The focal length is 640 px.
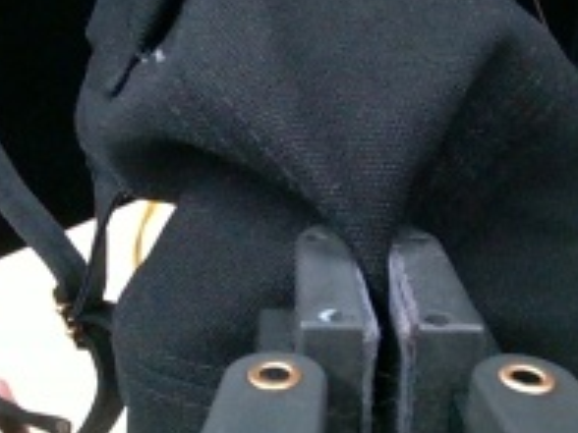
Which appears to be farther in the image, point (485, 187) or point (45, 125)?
point (45, 125)

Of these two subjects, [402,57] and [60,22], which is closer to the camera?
[402,57]

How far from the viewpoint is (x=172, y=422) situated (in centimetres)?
13.4

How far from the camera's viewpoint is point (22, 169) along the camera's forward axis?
124.4 centimetres

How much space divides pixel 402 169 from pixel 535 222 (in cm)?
5.2

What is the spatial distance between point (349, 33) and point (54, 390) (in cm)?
46.9

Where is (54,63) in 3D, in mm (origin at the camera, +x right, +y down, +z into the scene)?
(-420, -275, 1156)

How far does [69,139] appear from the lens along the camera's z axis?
1.256m

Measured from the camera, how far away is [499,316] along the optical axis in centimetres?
13.0

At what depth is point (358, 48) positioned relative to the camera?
117 millimetres

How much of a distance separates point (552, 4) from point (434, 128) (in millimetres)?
1534

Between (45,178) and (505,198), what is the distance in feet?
4.148

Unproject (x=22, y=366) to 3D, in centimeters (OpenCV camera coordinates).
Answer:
(-22.0, 12.4, 53.0)

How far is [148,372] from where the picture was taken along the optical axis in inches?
5.18

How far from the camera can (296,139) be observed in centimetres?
10.6

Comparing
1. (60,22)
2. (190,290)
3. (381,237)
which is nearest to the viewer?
(381,237)

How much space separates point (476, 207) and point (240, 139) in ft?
0.171

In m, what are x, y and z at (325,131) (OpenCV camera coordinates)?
(0.006, -0.014, 0.107)

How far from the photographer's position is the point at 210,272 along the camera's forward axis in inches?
4.84

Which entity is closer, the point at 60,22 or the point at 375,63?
the point at 375,63

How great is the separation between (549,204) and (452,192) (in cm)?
3.2

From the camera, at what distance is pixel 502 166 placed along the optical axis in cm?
13.0

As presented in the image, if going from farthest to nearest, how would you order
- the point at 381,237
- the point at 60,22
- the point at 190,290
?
the point at 60,22
the point at 190,290
the point at 381,237
